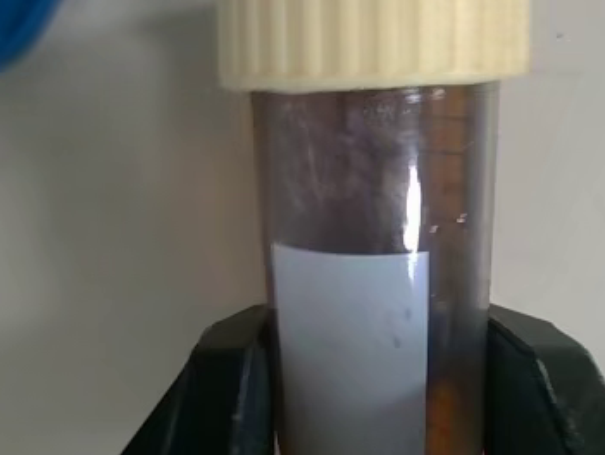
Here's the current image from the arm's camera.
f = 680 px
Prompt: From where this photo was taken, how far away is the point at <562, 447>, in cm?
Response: approx. 6.5 cm

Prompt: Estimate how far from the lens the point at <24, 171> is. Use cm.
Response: approx. 10.4 cm

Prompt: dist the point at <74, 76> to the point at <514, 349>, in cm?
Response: approx. 7.1 cm

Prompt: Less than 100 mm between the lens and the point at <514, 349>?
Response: yes

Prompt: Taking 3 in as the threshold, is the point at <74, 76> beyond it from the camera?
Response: yes

